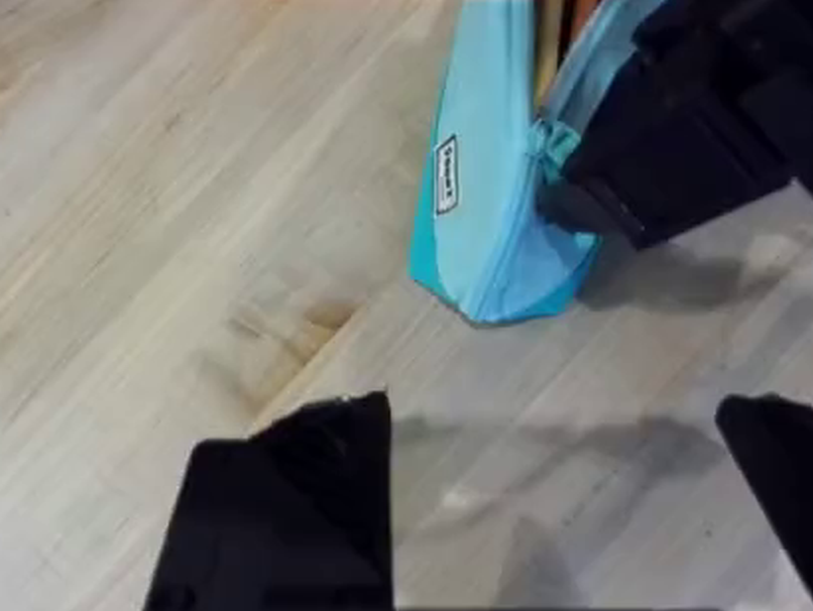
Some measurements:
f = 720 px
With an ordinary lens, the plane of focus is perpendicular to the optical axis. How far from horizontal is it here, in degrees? 15
